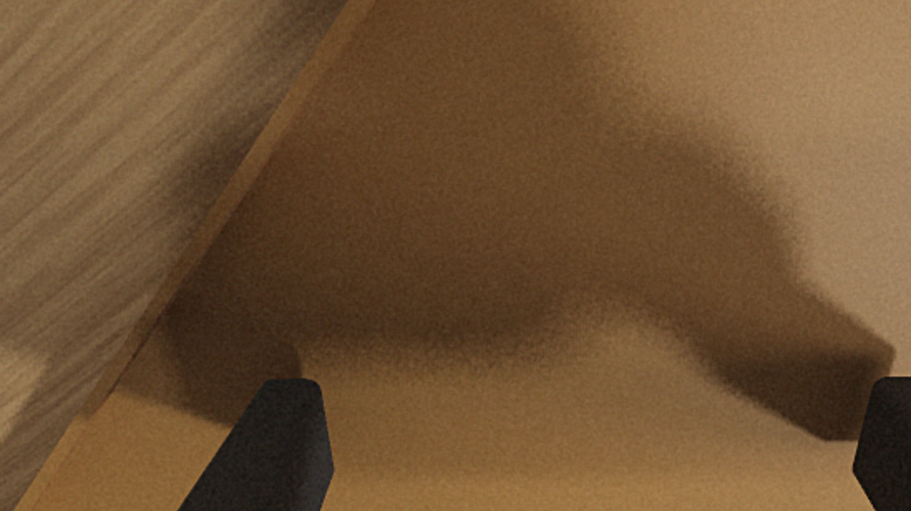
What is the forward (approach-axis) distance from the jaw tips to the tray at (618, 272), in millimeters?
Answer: Roughly 5 millimeters
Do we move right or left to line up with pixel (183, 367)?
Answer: Left
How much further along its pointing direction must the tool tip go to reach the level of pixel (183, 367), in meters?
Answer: Roughly 0.006 meters
